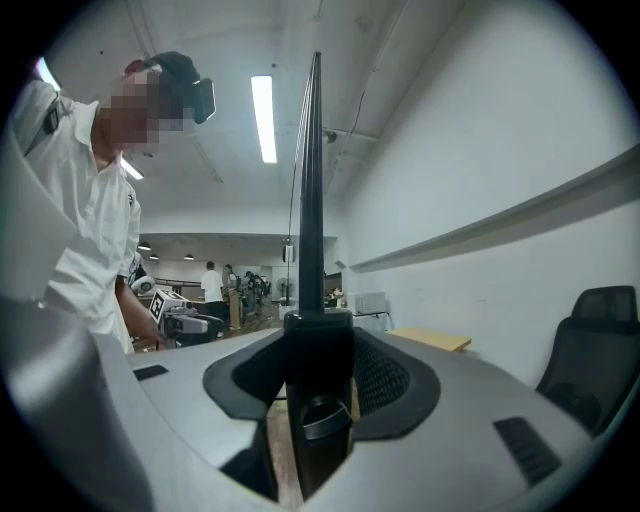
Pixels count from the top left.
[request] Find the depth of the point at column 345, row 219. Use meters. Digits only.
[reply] 3.28
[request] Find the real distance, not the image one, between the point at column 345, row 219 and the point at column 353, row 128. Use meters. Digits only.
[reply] 1.89
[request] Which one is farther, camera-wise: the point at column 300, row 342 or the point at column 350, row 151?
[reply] point at column 350, row 151
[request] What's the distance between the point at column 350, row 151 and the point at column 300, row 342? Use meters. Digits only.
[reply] 2.64
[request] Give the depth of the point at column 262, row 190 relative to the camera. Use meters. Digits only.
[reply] 3.13
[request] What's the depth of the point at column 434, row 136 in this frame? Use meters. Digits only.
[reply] 0.94
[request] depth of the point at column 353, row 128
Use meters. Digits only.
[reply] 1.60
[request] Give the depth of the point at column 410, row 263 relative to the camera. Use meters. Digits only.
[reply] 1.52
